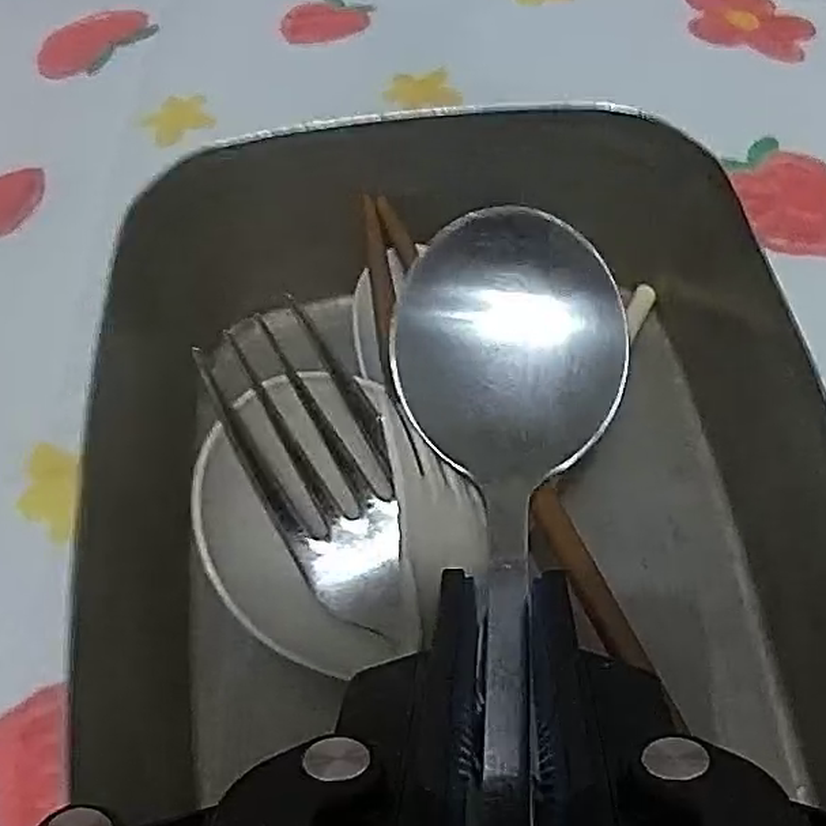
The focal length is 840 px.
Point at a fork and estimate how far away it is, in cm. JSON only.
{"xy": [343, 546], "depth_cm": 14.1}
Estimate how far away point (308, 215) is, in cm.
18.1
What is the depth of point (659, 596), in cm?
16.6
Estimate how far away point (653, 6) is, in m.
0.301
